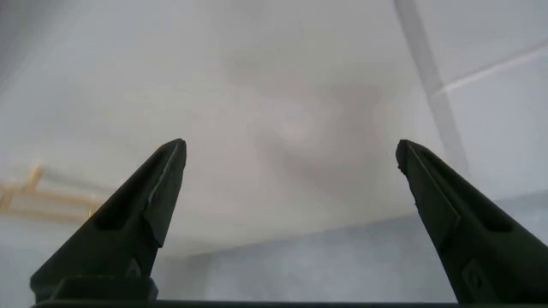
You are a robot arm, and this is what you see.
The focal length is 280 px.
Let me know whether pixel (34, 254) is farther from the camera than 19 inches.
Yep.

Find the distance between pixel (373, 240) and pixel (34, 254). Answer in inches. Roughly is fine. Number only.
31

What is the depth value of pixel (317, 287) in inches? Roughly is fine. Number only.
30

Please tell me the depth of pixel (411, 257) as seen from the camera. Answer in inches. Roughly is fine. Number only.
25

